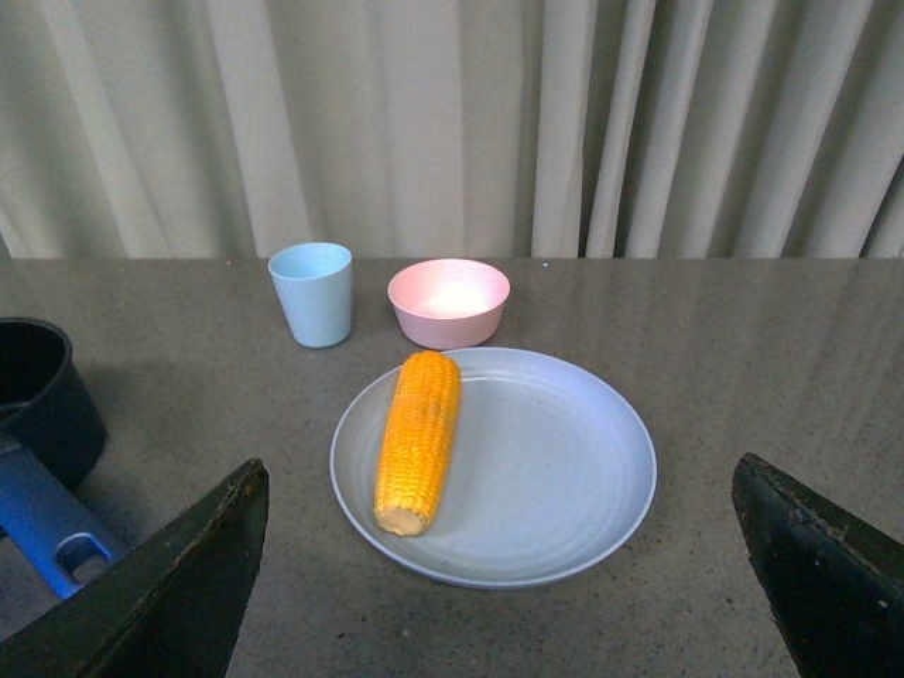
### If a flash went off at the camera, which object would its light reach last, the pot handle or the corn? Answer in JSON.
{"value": "the corn"}

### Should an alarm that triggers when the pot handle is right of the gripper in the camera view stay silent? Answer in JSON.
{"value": "yes"}

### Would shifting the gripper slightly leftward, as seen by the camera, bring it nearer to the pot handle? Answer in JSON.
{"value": "yes"}

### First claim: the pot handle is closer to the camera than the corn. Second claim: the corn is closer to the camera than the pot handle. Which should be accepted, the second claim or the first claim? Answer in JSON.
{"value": "the first claim"}

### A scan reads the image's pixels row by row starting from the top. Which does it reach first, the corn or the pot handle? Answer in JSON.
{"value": "the corn"}

